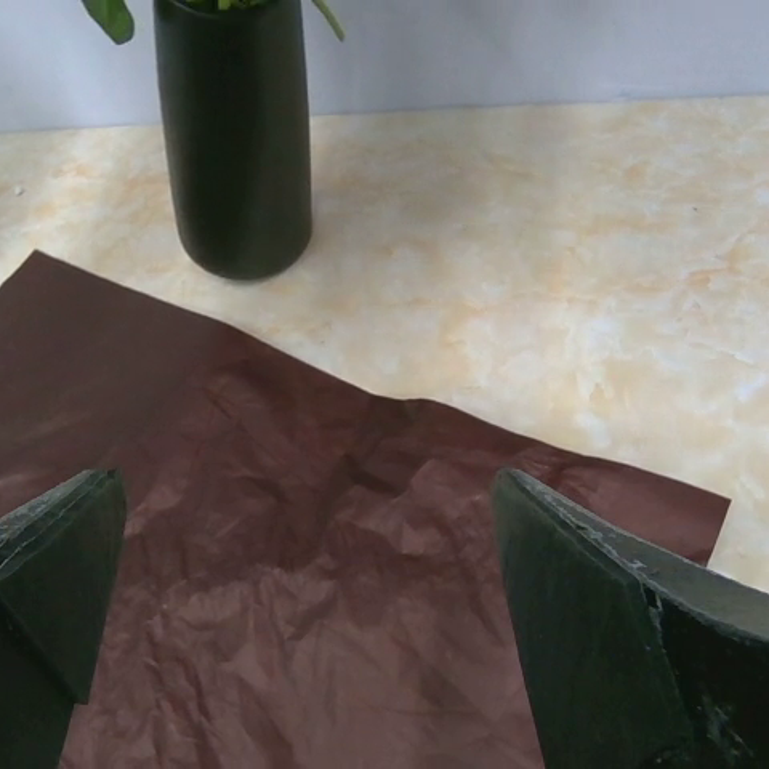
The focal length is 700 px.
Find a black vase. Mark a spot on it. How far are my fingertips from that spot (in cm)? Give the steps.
Where the fingertips would meet: at (302, 484), depth ≈ 14.9 cm
Black vase: at (233, 52), depth ≈ 38.6 cm
Ahead = object depth - fingertip depth = 38.6 - 14.9 = 23.7 cm
Right of the fingertips ≈ -4.5 cm
Down from the fingertips ≈ -20.9 cm
Straight-line distance = √(ahead² + right² + down²) = √(23.7² + (-4.5)² + (-20.9)²) = 31.9 cm
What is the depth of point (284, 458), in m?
0.419
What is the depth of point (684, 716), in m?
0.072
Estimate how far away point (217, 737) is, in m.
0.338
